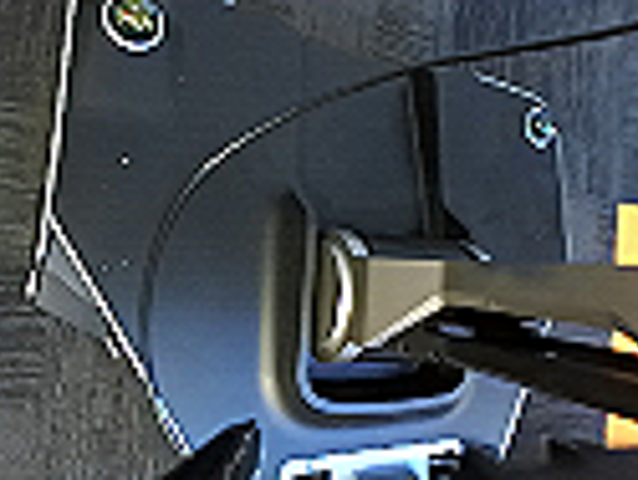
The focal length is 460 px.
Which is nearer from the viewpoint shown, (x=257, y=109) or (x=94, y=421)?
(x=257, y=109)

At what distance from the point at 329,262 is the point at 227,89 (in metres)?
0.206

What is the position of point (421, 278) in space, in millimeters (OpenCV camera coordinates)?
(74, 28, 331)

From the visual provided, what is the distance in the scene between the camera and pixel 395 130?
598mm

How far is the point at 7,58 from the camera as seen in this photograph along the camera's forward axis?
24.26 inches

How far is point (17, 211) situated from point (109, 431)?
0.339 meters

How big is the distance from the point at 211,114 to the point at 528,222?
0.443 meters

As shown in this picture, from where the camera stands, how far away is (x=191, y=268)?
1.364 feet

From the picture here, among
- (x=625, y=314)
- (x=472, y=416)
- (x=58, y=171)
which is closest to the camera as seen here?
(x=625, y=314)

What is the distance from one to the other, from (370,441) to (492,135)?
42.7cm

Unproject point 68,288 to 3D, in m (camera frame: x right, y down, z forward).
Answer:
(-0.220, 0.043, 0.400)

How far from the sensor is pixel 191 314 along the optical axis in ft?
1.342

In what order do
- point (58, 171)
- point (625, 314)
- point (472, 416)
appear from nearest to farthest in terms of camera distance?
1. point (625, 314)
2. point (58, 171)
3. point (472, 416)

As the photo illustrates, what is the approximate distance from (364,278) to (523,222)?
14.07 inches

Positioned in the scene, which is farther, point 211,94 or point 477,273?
point 211,94

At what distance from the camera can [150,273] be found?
40.0 centimetres

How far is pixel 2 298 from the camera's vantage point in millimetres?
607

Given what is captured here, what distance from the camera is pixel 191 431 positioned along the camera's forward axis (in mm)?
394

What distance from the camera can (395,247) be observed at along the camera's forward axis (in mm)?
426

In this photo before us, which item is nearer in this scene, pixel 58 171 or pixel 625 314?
pixel 625 314

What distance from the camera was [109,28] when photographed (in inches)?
16.26

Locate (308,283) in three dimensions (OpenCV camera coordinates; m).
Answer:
(-0.009, 0.040, 0.423)

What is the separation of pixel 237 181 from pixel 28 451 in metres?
0.503
